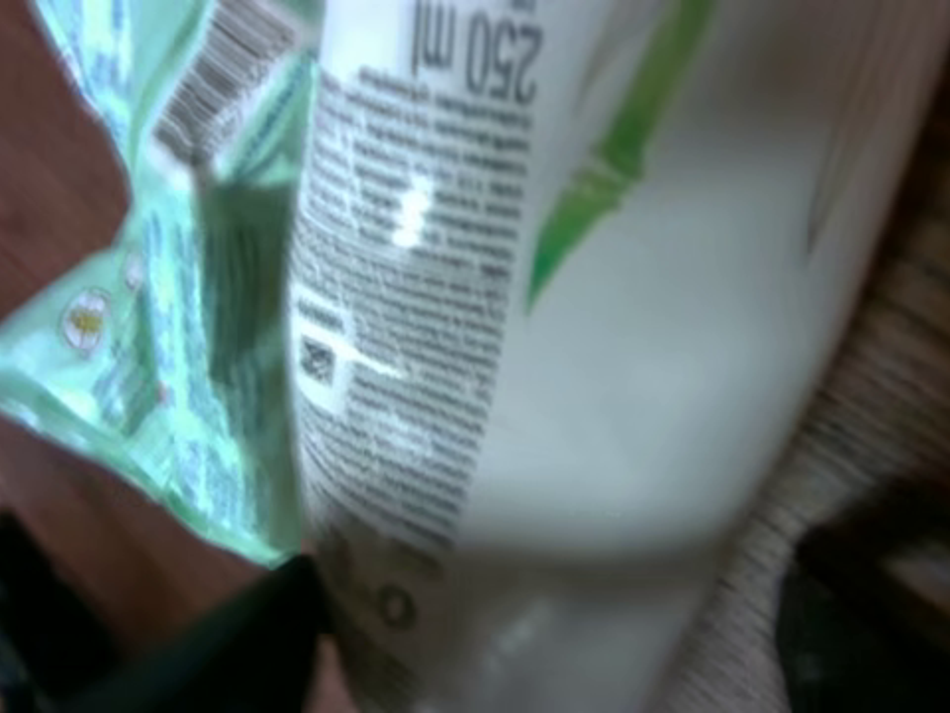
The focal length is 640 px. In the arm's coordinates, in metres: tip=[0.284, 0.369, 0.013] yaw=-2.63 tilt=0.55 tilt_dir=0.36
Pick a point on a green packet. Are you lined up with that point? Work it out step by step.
Green packet: pixel (129, 365)
Going straight down, the gripper lands at: (547, 589)
Offset right in the picture ≈ -0.093 m
Offset up in the picture ≈ 0.019 m
Picture right, in the arm's axes = (cos(yaw), sin(yaw)) = (cos(-2.63), sin(-2.63)) = (-0.872, -0.490)
Picture up, in the arm's axes = (-sin(yaw), cos(yaw)) = (0.490, -0.872)
Move = offset right * picture right + offset up * picture up = -0.093 * (-0.872, -0.490) + 0.019 * (0.490, -0.872) = (0.090, 0.029) m
Target = tip + move = (0.284, 0.369) + (0.090, 0.029) = (0.374, 0.398) m
Length of the move = sqrt(0.090^2 + 0.029^2) = 0.095 m
Lined up (within 0.02 m)? 0.095 >= 0.02, so no
